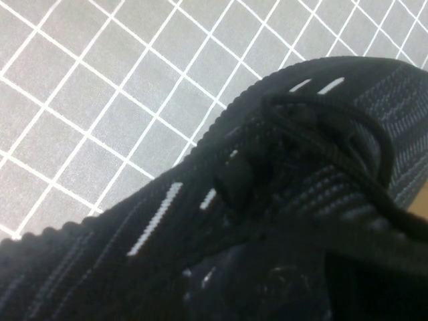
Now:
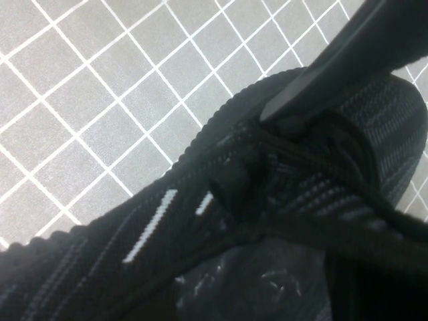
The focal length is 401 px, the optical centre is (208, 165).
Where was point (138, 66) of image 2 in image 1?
[131, 49]
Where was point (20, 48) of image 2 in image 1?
[11, 61]
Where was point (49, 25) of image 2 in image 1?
[33, 31]
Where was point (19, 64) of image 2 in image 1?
[14, 78]
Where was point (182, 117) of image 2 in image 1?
[187, 90]
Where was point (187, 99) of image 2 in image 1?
[188, 70]
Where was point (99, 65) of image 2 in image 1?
[91, 58]
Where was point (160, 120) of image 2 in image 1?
[166, 99]
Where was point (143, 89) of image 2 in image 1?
[141, 72]
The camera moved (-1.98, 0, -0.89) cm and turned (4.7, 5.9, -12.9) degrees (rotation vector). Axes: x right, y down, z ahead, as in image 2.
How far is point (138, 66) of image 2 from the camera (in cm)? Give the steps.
Match in image 1: (131, 49)
Lens distortion: small
Corrected for the turn = (131, 49) rotated by (-4.7, -5.9, 12.9) degrees = (114, 63)
Shift in x = 114 - 138 = -24 px
Pixels from centre = 114 - 208 = -94 px
Depth = (focal length · move right - pixels from centre · move ahead) / shift = (401 · (-1.98) - (-94) · (-0.89)) / (-24) = (-793.98 - 83.66) / (-24) = -877.64 / (-24) = 36.6 cm
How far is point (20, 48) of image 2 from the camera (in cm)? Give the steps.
Match in image 1: (11, 61)
Lens distortion: small
Corrected for the turn = (11, 61) rotated by (-4.7, -5.9, 12.9) degrees = (-11, 44)
Shift in x = -11 - 20 = -31 px
Pixels from centre = -11 - 208 = -219 px
Depth = (focal length · move right - pixels from centre · move ahead) / shift = (401 · (-1.98) - (-219) · (-0.89)) / (-31) = (-793.98 - 194.91) / (-31) = -988.89 / (-31) = 31.9 cm
